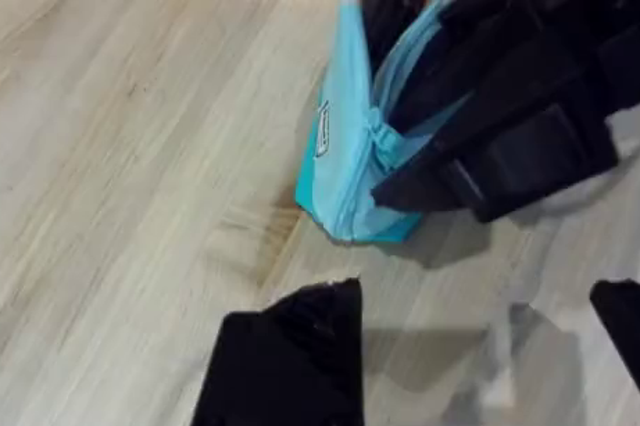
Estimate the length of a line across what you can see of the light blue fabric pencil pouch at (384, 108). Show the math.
Physical span ≈ 11.1 cm
Opposite edges: (352, 240), (402, 35)
Span in the image = √((402 - 352)² + (240 - 35)²) = 211 px
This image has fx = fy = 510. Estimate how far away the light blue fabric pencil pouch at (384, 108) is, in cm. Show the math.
Distance = focal length × physical span / span in the image = 510 × 11.1 / 211 = 26.8 cm
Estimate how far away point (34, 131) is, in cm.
34.1
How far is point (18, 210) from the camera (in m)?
0.329
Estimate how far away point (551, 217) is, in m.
0.335
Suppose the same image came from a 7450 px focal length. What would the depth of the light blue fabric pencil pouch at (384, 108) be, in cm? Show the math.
Distance = focal length × physical span / span in the image = 7450 × 11.1 / 211 = 391.9 cm
